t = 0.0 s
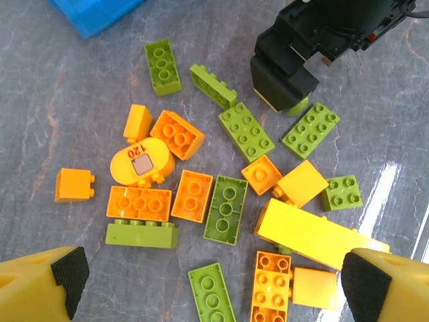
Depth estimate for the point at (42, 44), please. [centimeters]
36.2
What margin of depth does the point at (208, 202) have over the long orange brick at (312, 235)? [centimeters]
6.1
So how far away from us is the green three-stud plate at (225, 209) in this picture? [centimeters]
26.6
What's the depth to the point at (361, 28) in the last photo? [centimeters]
19.3
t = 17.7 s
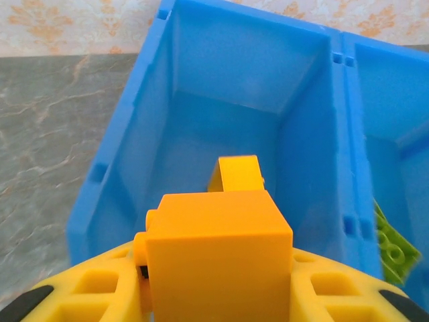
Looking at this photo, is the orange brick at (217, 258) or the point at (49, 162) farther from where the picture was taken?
point at (49, 162)
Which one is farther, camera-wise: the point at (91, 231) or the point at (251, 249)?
point at (91, 231)
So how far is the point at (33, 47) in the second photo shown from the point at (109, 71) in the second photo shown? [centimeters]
8.8
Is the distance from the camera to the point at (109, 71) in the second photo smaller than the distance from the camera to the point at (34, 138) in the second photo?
No.
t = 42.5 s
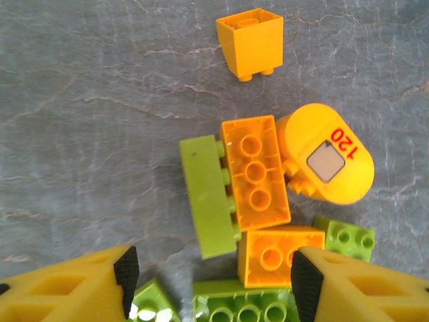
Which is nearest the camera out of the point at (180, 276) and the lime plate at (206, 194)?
lime plate at (206, 194)
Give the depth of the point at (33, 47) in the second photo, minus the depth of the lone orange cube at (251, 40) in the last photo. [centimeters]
14.7
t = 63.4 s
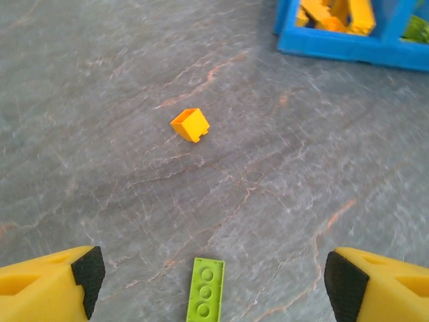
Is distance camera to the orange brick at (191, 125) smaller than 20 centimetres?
No.
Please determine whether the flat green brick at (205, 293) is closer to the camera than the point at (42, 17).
Yes.
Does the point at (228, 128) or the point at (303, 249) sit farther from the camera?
point at (228, 128)
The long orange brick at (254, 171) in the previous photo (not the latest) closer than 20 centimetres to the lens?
Yes.
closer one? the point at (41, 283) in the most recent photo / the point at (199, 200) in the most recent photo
point at (41, 283) in the most recent photo
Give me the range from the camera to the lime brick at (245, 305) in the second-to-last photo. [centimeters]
15.0
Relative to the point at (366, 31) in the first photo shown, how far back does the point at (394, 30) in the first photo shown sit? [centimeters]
12.4
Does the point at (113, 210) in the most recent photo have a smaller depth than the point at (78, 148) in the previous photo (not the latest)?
No.
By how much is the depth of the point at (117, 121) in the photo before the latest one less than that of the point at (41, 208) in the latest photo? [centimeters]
12.5
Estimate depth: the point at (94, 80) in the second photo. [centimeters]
30.0
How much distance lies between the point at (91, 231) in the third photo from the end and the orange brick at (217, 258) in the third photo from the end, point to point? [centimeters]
9.4
